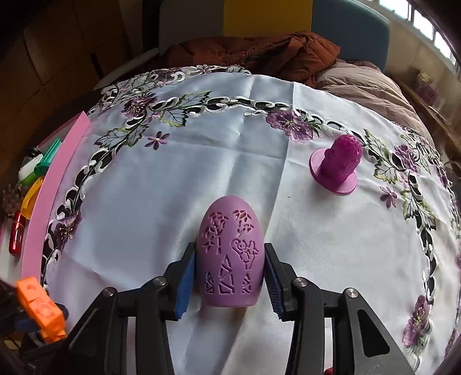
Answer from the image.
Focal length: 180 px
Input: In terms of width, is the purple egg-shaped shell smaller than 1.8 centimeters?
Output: no
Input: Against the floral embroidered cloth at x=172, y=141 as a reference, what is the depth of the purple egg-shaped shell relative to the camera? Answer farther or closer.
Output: closer
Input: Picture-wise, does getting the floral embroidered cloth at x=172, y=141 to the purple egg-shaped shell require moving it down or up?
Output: down
